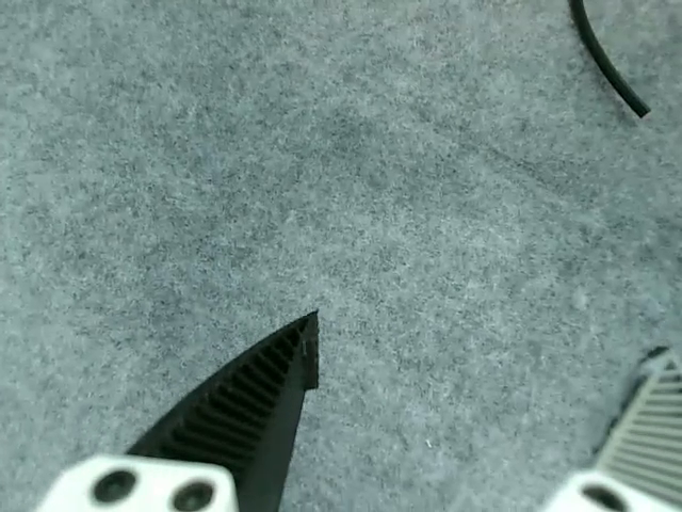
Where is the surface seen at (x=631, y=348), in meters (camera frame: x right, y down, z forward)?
(0.111, 0.035, 0.184)

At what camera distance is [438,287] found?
0.641 ft

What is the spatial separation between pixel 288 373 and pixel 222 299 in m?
0.103

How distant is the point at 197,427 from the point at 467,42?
0.186 metres

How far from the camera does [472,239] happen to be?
0.642 ft

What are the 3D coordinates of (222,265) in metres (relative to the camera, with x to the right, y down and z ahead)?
(-0.051, 0.004, 0.206)

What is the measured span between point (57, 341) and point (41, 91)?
11.5 cm

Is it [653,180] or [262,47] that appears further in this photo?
[262,47]

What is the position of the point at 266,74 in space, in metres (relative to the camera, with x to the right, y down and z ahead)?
(-0.032, -0.080, 0.212)

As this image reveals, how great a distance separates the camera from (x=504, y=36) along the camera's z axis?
202mm

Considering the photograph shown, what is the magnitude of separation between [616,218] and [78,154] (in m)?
0.231

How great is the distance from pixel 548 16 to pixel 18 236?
0.249m

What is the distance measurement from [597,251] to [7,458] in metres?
0.263

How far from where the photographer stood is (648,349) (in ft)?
0.603

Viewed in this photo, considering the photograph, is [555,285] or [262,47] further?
[262,47]

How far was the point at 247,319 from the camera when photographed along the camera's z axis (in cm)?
20.3

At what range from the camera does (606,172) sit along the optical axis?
0.630ft

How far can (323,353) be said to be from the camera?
198 millimetres

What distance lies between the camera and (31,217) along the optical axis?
218mm

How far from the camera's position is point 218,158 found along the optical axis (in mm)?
211
